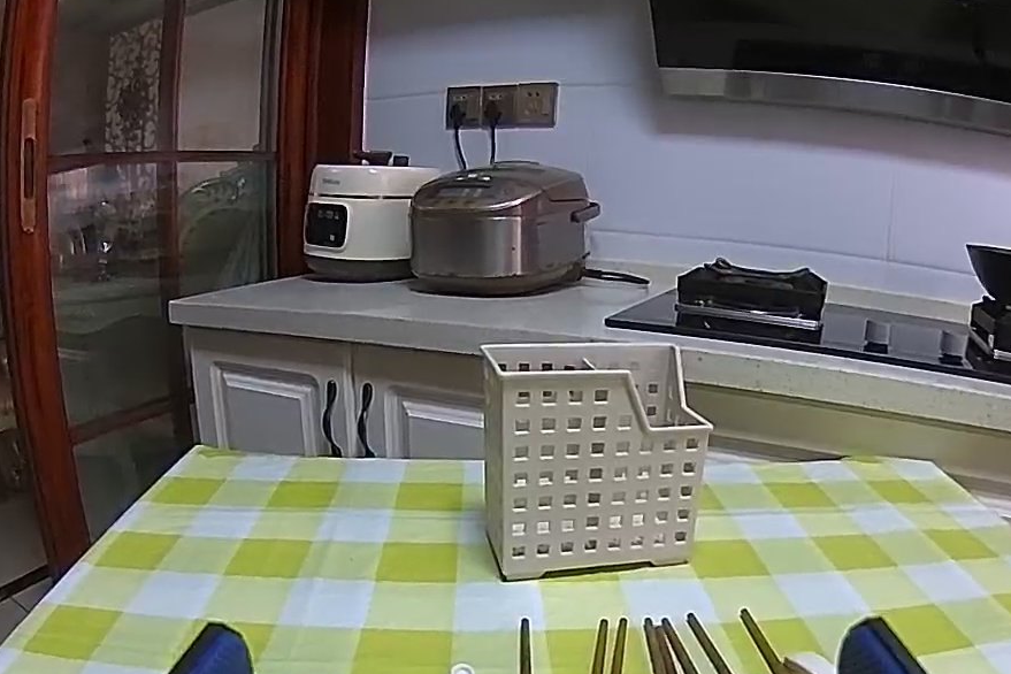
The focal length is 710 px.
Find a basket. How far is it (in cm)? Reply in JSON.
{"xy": [596, 449], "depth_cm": 46.4}
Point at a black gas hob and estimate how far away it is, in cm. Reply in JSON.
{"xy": [871, 335], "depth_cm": 80.2}
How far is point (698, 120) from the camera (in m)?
1.252
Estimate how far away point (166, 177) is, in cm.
121.0
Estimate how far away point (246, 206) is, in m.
1.461
